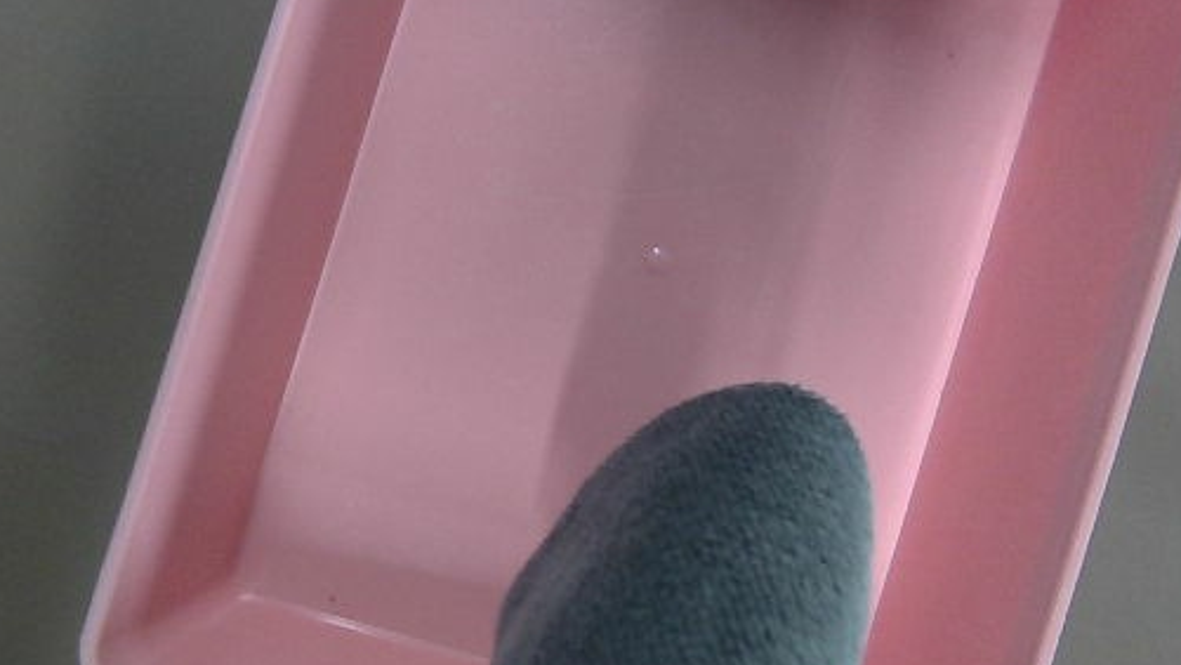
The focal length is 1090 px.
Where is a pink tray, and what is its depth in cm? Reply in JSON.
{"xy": [637, 121], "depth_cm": 38.3}
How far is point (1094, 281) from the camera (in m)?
0.317
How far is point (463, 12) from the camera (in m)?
0.380
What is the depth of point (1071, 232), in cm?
33.8
